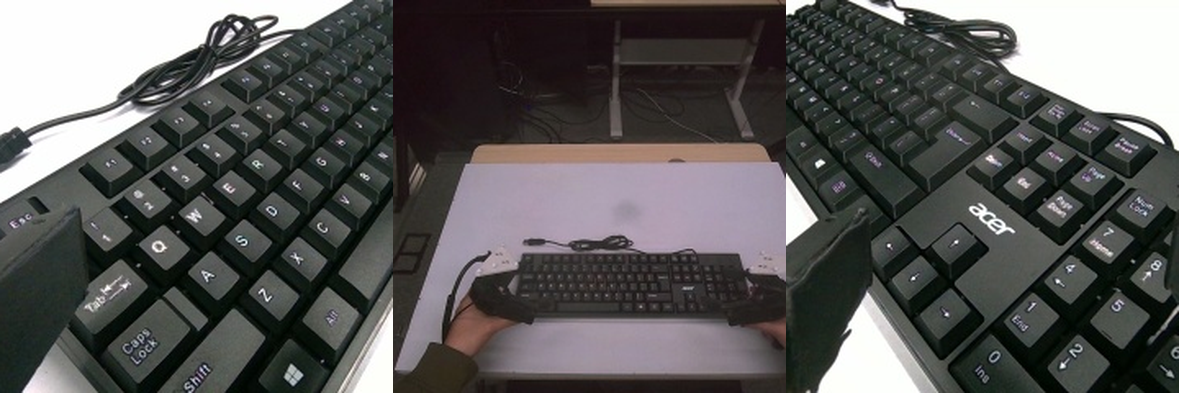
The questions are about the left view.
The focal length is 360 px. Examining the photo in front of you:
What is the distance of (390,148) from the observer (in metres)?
0.167

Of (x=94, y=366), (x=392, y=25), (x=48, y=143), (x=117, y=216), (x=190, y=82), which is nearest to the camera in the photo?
(x=94, y=366)

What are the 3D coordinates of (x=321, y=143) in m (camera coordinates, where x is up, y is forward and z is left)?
(0.026, 0.171, -0.062)

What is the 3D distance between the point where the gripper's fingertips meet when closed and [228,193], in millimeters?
30

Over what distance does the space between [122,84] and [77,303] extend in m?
0.152

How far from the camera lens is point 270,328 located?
11.5cm

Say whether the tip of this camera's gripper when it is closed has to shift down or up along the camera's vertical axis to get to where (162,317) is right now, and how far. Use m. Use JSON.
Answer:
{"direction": "down", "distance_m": 0.030}

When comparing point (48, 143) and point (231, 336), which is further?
point (48, 143)

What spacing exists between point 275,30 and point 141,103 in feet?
0.429

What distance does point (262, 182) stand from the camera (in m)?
0.147

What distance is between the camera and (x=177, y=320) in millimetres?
112

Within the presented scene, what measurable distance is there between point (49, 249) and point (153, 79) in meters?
0.147

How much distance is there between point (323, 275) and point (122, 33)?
20.1 centimetres

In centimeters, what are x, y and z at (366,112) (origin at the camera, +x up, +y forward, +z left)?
(4.5, 18.1, -9.0)

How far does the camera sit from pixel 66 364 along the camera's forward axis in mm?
118

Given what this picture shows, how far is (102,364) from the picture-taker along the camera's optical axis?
107 millimetres

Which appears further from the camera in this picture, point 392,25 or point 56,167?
point 392,25

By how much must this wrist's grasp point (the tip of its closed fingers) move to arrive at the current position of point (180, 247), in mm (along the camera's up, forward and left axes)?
(-11, 13, 24)

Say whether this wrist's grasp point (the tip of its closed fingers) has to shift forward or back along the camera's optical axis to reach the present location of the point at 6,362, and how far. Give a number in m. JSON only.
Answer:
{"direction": "back", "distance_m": 0.051}

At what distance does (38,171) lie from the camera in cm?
16.5

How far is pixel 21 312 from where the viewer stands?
6.5cm

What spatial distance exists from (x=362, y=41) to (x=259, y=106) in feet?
0.348

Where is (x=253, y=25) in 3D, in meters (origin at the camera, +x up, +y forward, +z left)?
(0.120, 0.247, -0.040)

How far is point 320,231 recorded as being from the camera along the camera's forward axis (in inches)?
5.32

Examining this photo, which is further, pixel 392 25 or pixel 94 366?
pixel 392 25

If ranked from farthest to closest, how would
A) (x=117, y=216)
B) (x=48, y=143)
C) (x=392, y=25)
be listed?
(x=392, y=25) > (x=48, y=143) > (x=117, y=216)

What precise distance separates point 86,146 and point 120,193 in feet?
0.164
